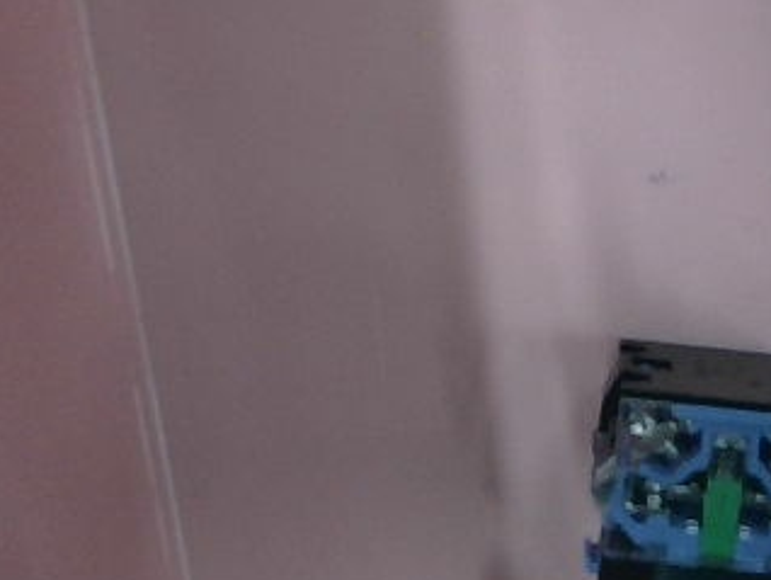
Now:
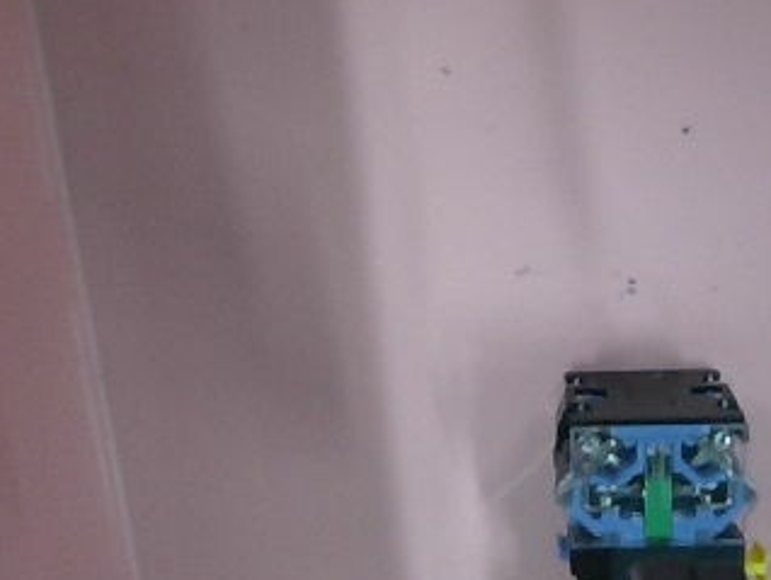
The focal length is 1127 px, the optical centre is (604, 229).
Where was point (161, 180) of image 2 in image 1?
[215, 67]
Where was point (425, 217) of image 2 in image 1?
[537, 109]
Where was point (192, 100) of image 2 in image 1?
out of view
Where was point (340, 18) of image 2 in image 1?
out of view
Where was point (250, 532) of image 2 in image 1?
[326, 505]
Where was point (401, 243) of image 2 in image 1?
[507, 143]
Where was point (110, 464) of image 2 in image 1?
[157, 420]
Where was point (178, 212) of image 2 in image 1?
[236, 106]
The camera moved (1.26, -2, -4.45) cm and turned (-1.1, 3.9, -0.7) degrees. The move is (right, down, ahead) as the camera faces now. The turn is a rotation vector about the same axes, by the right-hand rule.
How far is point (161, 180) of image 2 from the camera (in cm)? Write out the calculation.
Same point in image 1: (215, 67)
Lens distortion: small
Corrected for the turn = (215, 67) rotated by (1.1, -3.9, 0.7) degrees = (128, 35)
Parallax in y = 35 − 180 = -145 px
Pixels from centre = 35 − 229 = -194 px
Depth = (focal length × move down − pixels from centre × move ahead) ÷ parallax = (1127 × (-2) − (-194) × (-4.45)) ÷ (-145) = (-2254 − 863.3) ÷ (-145) = -3117.3 ÷ (-145) = 21.5 cm
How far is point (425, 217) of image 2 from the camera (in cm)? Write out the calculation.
Same point in image 1: (537, 109)
Lens distortion: small
Corrected for the turn = (537, 109) rotated by (1.1, -3.9, 0.7) degrees = (461, 85)
Parallax in y = 85 − 217 = -132 px
Pixels from centre = 85 − 229 = -144 px
Depth = (focal length × move down − pixels from centre × move ahead) ÷ parallax = (1127 × (-2) − (-144) × (-4.45)) ÷ (-132) = (-2254 − 640.8) ÷ (-132) = -2894.8 ÷ (-132) = 21.9 cm
